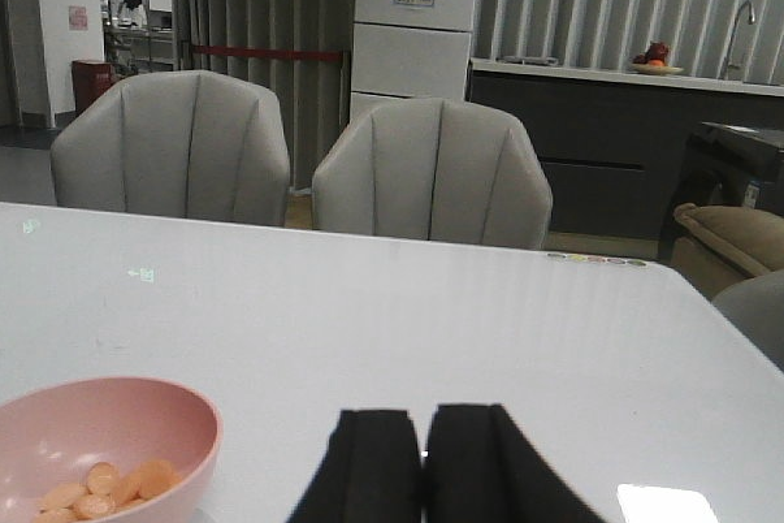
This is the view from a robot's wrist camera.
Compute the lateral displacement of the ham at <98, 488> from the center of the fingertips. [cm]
Left: 18.0 cm
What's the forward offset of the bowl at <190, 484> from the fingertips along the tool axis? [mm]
158 mm
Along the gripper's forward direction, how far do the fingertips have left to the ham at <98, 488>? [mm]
203 mm
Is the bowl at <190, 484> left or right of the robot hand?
Left
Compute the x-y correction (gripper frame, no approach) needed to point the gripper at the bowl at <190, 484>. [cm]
Left: 10.9 cm, down: 13.1 cm
